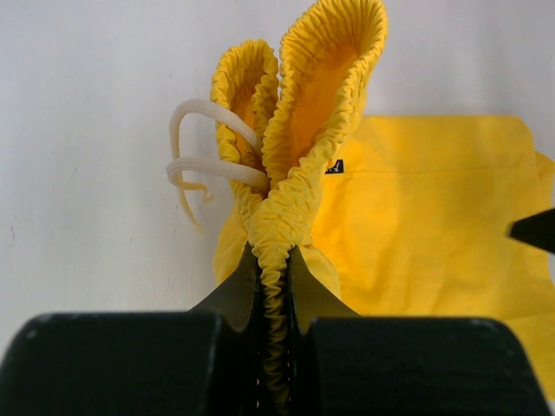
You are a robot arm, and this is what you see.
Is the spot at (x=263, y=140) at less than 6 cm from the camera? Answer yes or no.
No
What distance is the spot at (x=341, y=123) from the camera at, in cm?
12.5 cm, roughly.
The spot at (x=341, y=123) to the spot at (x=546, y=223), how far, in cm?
About 17.2 cm.
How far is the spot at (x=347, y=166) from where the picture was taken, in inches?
Its depth is about 13.6 in.
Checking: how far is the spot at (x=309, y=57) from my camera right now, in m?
Roughly 0.148 m.
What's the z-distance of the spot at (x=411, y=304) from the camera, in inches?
12.8 in.
